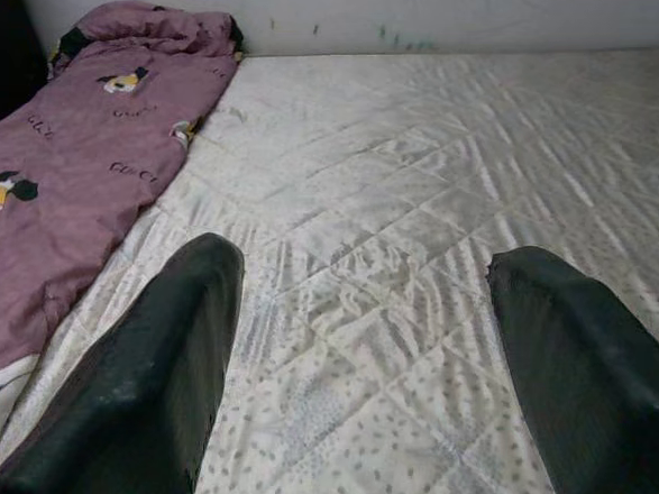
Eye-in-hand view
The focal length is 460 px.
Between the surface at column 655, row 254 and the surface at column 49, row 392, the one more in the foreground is the surface at column 49, row 392.
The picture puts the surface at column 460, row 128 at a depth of 92 centimeters.
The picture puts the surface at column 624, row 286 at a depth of 59 centimeters.
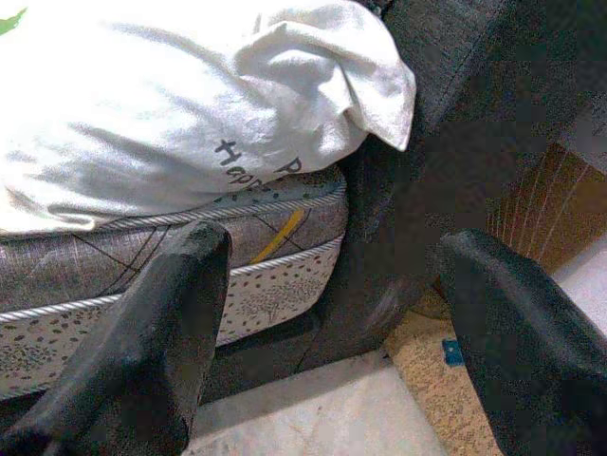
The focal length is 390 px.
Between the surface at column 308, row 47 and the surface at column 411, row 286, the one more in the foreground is the surface at column 308, row 47.
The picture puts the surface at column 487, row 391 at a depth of 8 centimeters.
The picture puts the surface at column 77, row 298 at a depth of 33 centimeters.
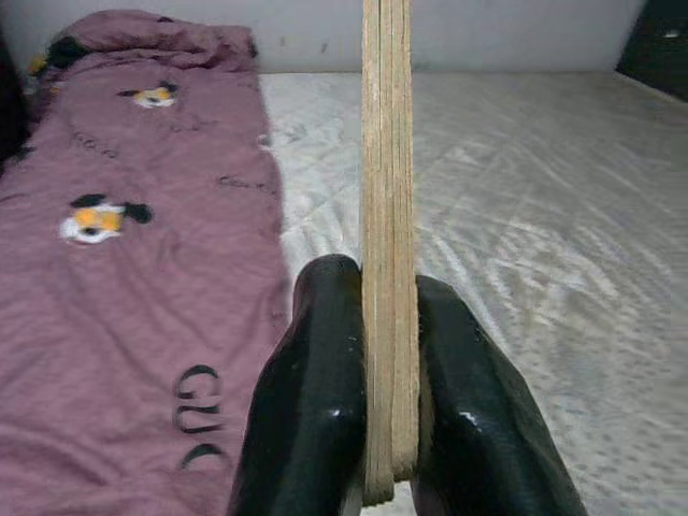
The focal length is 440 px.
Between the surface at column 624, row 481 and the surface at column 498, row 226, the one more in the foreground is the surface at column 624, row 481.
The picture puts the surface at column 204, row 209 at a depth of 67 centimeters.
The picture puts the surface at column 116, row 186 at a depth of 70 centimeters.
